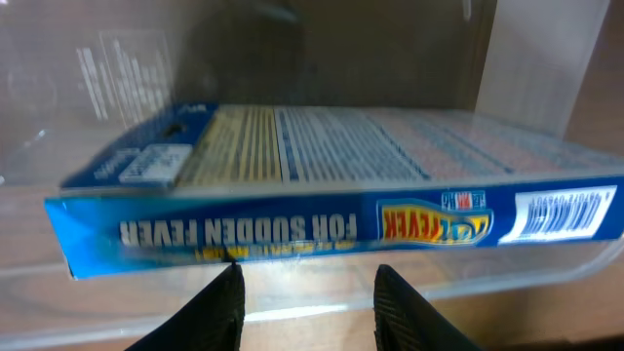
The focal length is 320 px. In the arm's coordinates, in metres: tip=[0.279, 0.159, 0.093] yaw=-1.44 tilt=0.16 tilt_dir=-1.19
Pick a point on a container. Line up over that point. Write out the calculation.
Container: at (104, 58)
Spot straight below the gripper: (283, 165)
Offset right in the picture ≈ -0.087 m
Offset up in the picture ≈ 0.063 m
Picture right, in the arm's axes = (cos(yaw), sin(yaw)) = (cos(-1.44), sin(-1.44)) = (0.130, -0.991)
Picture up, in the arm's axes = (-sin(yaw), cos(yaw)) = (0.991, 0.130)
Move = offset right · picture right + offset up · picture up = -0.087 · (0.130, -0.991) + 0.063 · (0.991, 0.130) = (0.051, 0.094) m
Target = tip + move = (0.279, 0.159) + (0.051, 0.094) = (0.330, 0.253) m
Distance to move = √(0.051² + 0.094²) = 0.107 m
Lined up before moving (within 0.02 m)? 0.107 ≥ 0.02, so no
